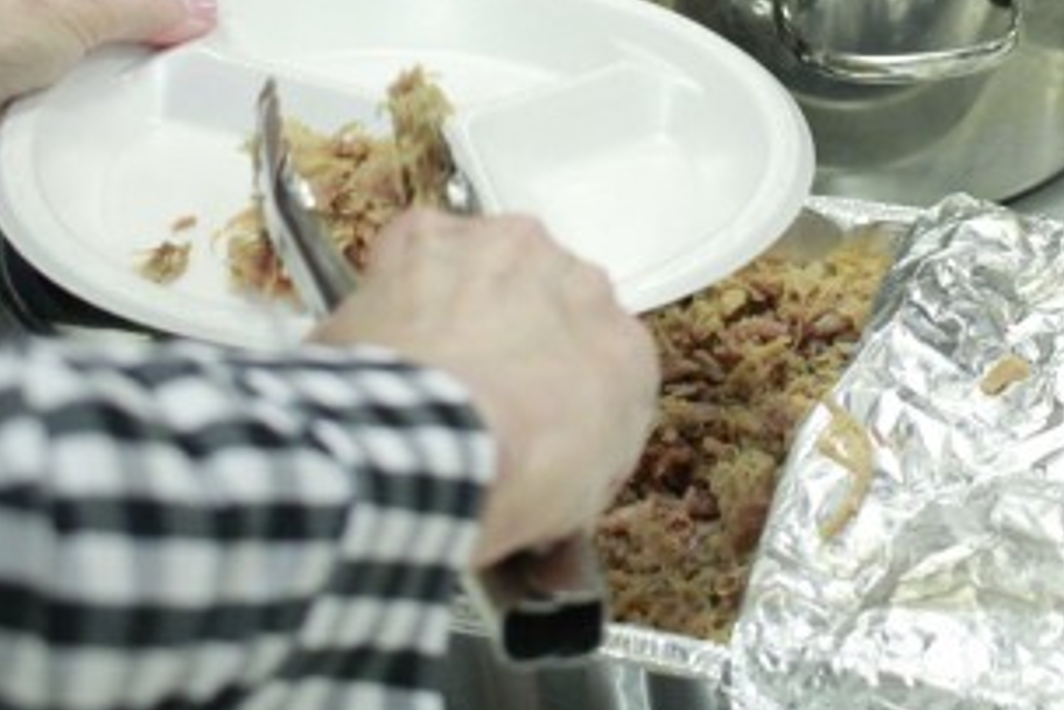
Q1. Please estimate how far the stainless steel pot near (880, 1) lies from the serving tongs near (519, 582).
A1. The stainless steel pot near (880, 1) and the serving tongs near (519, 582) are 42 centimeters apart.

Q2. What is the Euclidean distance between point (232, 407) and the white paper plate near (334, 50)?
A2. A string stretched from point (232, 407) to the white paper plate near (334, 50) would measure 46 centimeters.

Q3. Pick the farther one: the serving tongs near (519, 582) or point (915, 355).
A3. Of the serving tongs near (519, 582) and point (915, 355), the camera is farther from point (915, 355).

